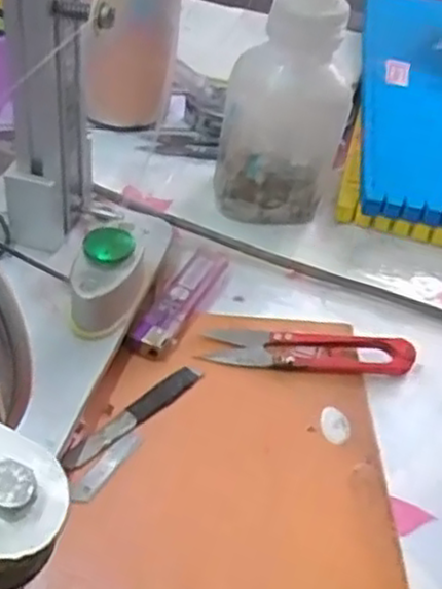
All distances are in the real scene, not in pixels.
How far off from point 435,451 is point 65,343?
0.562 feet

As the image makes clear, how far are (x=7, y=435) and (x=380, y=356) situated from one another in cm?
25.8

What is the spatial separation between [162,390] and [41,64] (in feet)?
0.50

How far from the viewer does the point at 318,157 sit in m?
0.42

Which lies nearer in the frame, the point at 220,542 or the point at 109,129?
the point at 220,542

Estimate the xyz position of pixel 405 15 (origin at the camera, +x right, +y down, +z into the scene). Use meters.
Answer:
(0.146, -0.222, 0.608)

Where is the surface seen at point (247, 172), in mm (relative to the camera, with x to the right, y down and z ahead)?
(15, -69, 423)

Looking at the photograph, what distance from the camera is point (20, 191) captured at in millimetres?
367

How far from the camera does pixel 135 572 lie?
277 millimetres

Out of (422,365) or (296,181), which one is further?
(296,181)

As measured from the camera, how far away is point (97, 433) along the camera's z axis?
0.32 meters

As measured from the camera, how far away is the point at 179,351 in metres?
0.36

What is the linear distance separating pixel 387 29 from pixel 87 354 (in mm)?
390

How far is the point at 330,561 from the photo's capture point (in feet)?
0.96

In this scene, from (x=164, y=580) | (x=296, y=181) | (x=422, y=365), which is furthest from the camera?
(x=296, y=181)

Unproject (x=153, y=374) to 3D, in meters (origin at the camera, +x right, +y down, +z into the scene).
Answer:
(-0.031, 0.037, 0.346)

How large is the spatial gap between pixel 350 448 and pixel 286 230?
0.15 metres

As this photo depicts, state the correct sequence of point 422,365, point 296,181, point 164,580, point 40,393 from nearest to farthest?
point 164,580 → point 40,393 → point 422,365 → point 296,181

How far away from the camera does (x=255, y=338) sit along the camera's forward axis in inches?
14.53

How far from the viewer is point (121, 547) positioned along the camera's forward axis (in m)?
0.28

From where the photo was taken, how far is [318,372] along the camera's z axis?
36.0 cm

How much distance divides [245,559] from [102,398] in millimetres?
94
